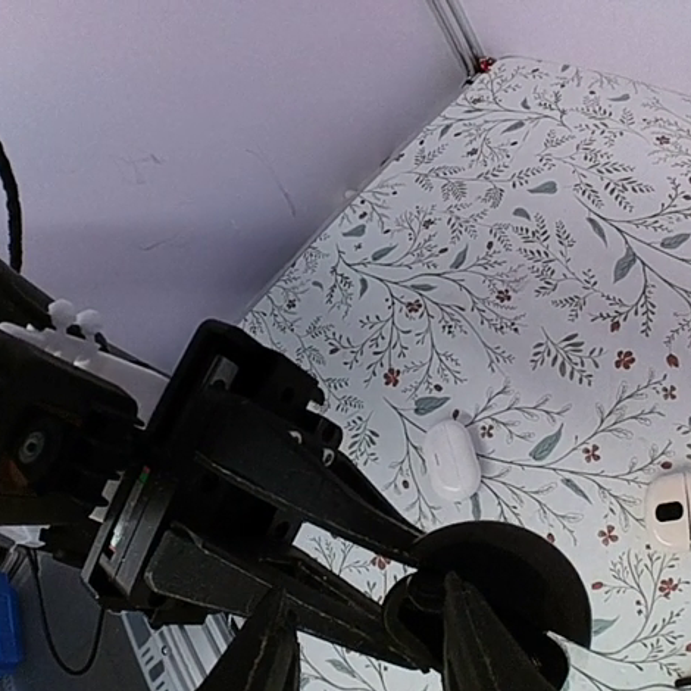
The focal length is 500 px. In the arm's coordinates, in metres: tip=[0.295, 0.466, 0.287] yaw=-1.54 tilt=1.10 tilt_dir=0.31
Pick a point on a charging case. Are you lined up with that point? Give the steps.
Charging case: pixel (678, 512)
Where the gripper would land if lowered vertically: (409, 610)
Gap right in the image ≈ 0.090 m
Gap up in the image ≈ 0.050 m
Image right, in the arm's axes = (cos(yaw), sin(yaw)) = (cos(-1.54), sin(-1.54)) = (0.031, -1.000)
Image up, in the arm's axes = (-sin(yaw), cos(yaw)) = (1.000, 0.031)
Move = gap right · image right + gap up · image up = 0.090 · (0.031, -1.000) + 0.050 · (1.000, 0.031) = (0.053, -0.088) m
Goal = tip + move = (0.295, 0.466) + (0.053, -0.088) = (0.348, 0.378) m
Distance to move = √(0.053² + (-0.088)²) = 0.103 m
Lined up (within 0.02 m)? 0.103 ≥ 0.02, so no
